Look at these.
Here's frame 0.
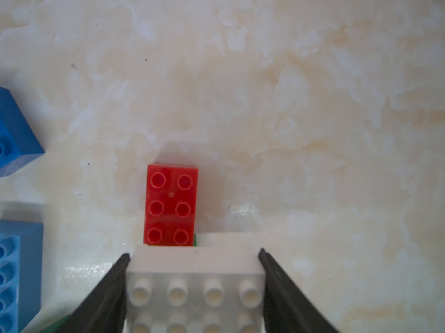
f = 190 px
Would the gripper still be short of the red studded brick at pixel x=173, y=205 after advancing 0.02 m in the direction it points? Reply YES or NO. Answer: YES
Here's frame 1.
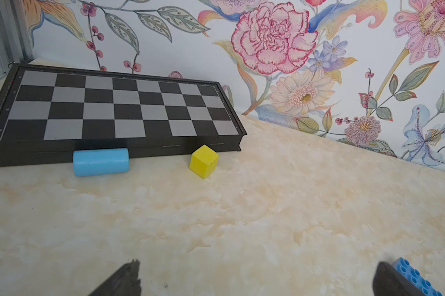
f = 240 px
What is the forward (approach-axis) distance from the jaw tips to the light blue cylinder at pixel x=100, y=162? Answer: 0.186 m
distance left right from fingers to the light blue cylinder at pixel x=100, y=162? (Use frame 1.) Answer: left 0.189 m
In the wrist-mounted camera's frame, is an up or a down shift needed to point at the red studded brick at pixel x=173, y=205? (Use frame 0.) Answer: up
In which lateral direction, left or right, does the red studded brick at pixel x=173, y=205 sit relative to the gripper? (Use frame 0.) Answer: left
